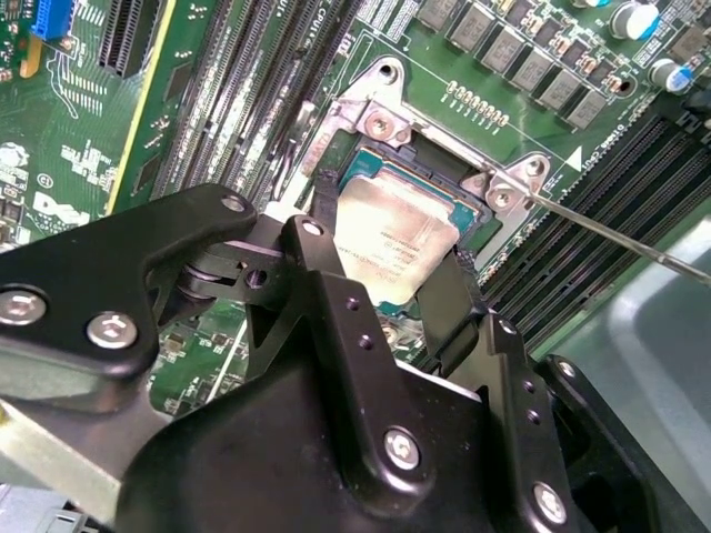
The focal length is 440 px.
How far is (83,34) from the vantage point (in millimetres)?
123

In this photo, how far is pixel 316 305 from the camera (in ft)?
0.27

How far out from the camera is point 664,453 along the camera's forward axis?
0.431 feet

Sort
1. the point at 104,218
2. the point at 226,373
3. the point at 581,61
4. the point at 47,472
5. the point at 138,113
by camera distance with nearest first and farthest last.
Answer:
1. the point at 47,472
2. the point at 104,218
3. the point at 138,113
4. the point at 581,61
5. the point at 226,373

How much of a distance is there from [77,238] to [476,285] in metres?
0.10

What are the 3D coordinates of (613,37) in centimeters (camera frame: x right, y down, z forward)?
(7.2, -6.3, 12.0)

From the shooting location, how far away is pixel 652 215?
5.78 inches

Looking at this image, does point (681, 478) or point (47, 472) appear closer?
point (47, 472)

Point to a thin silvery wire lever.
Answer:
(621, 239)

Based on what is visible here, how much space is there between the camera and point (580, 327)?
17.7 centimetres

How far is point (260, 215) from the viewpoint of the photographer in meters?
0.12

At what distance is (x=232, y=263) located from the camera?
10.3 centimetres

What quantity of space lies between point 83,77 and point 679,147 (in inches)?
7.12

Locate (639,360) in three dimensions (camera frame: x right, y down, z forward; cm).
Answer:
(10.0, 3.4, 15.2)

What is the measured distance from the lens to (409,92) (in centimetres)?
12.9

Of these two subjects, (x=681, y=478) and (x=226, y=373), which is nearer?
(x=681, y=478)

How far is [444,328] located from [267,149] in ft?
0.25

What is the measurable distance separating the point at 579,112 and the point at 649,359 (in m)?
0.09
